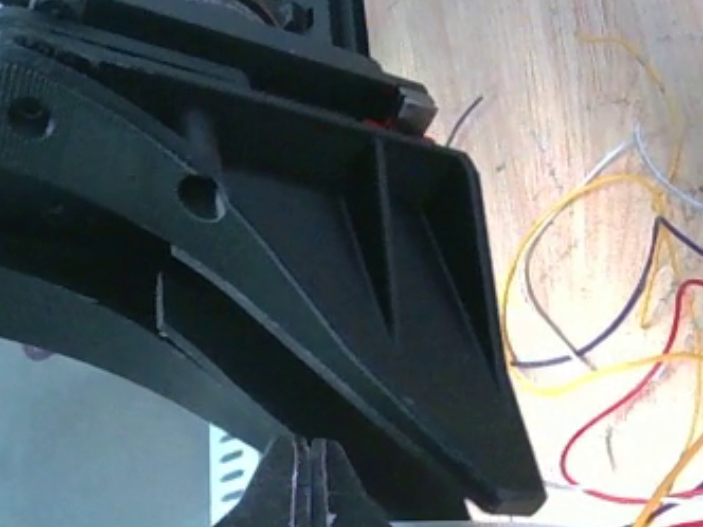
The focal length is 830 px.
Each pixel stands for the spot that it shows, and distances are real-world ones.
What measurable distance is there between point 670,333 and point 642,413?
0.032m

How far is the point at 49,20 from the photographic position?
0.154 meters

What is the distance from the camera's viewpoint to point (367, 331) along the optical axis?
15.0cm

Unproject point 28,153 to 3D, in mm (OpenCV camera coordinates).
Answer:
(-58, -20, 152)

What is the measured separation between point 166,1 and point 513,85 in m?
0.271

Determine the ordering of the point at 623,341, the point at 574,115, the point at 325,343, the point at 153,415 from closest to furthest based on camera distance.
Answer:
the point at 325,343 < the point at 623,341 < the point at 574,115 < the point at 153,415

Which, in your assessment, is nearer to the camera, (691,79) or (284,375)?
(284,375)

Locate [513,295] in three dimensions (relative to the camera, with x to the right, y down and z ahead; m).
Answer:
(0.071, 0.015, 0.369)

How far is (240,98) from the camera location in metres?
0.159

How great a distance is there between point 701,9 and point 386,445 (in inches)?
10.69

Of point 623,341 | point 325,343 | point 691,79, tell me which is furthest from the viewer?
point 691,79

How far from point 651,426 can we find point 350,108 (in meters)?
0.188

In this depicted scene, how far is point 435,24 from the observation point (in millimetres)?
468

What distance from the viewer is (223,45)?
17.2 cm

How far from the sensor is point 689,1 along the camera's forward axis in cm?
36.3

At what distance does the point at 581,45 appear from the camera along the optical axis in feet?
1.291

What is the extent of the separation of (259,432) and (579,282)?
21.6 centimetres

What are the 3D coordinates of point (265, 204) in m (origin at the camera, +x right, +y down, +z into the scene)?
(-0.016, -0.011, 0.159)

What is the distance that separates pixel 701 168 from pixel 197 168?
0.807 ft

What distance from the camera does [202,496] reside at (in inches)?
18.03

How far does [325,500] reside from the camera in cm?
10.7

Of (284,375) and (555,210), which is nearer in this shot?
(284,375)

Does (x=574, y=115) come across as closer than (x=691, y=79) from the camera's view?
No
